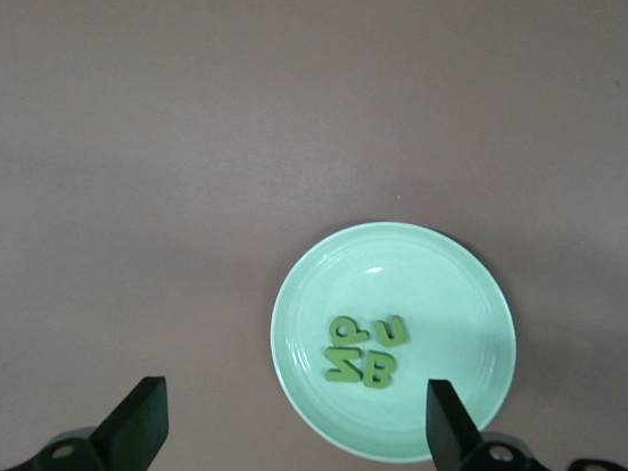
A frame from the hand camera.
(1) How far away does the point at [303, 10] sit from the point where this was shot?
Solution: Maybe 0.390 m.
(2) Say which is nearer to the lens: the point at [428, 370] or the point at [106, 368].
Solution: The point at [428, 370] is in front.
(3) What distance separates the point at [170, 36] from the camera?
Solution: Close to 0.423 m.
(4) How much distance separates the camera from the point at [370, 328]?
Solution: Roughly 0.384 m.
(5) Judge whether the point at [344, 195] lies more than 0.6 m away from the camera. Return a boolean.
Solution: False
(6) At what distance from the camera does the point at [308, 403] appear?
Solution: 0.388 m or so.
